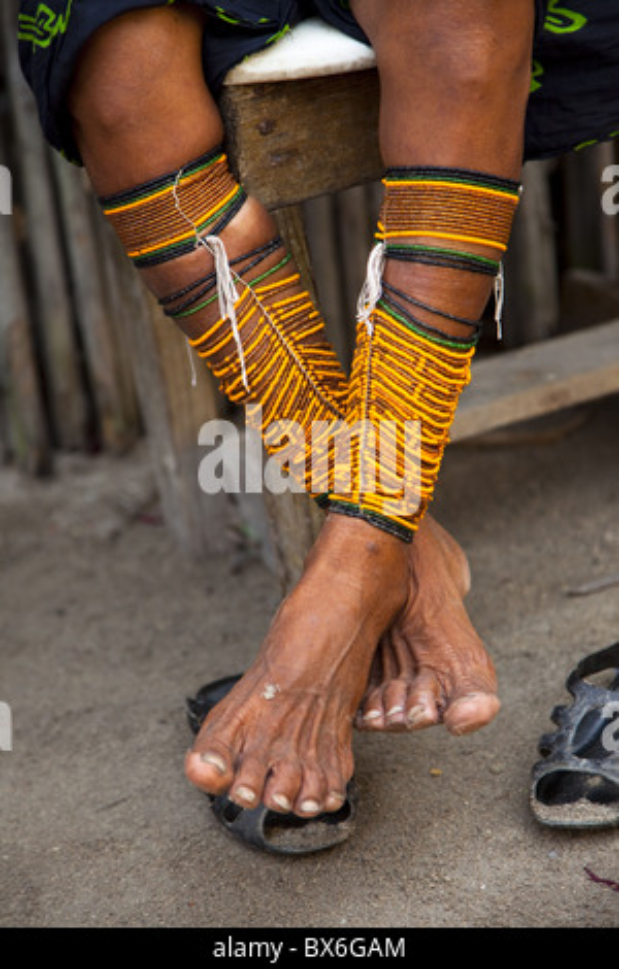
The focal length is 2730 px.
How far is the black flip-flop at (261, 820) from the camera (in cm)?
174.8
